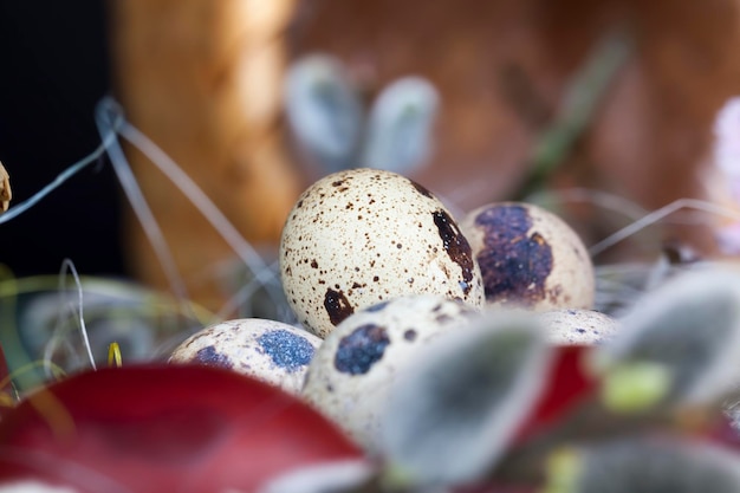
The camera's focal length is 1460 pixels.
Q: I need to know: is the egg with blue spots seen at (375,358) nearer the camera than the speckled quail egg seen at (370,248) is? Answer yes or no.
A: Yes
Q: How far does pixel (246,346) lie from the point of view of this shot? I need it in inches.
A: Roughly 8.1 in.
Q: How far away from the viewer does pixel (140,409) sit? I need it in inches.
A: Around 6.4 in.
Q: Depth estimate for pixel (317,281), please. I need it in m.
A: Roughly 0.215 m from the viewpoint.
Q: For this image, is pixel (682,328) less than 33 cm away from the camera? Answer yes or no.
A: Yes
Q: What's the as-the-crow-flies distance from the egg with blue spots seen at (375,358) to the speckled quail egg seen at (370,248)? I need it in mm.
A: ~35 mm
